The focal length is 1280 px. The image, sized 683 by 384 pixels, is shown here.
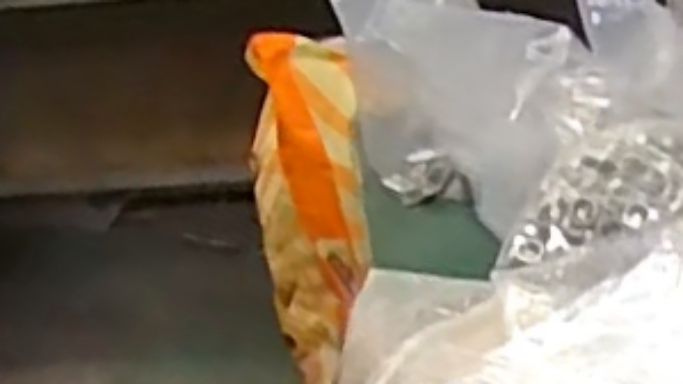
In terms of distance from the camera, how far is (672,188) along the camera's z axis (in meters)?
1.131

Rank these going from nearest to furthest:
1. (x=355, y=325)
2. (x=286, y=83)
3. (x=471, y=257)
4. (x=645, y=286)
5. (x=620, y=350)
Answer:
(x=620, y=350)
(x=645, y=286)
(x=355, y=325)
(x=471, y=257)
(x=286, y=83)

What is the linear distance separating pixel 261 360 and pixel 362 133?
1090 mm

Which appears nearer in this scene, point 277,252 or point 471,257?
point 471,257

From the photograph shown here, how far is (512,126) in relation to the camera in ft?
4.114

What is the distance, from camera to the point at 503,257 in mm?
1141

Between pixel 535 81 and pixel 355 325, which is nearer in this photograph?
pixel 355 325

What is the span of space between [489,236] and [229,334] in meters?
1.147

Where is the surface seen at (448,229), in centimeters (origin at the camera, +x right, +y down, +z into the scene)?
(10.2, 3.6, 124.2)

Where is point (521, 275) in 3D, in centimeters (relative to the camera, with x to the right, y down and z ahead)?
(15.2, 7.0, 111.0)

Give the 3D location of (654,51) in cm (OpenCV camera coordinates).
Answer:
(28.8, -13.0, 121.1)

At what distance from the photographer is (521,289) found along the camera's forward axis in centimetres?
107.0

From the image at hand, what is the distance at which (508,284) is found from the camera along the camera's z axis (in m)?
1.084

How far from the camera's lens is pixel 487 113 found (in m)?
1.244

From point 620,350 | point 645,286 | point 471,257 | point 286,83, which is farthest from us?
point 286,83

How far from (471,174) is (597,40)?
175 millimetres

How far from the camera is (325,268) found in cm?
168.1

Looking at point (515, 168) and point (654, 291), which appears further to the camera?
point (515, 168)

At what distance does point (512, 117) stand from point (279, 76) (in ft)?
1.383

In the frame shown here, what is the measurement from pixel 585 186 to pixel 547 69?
205mm

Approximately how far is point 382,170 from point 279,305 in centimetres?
48.2

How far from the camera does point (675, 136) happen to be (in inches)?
46.43

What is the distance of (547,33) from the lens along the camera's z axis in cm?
133.9
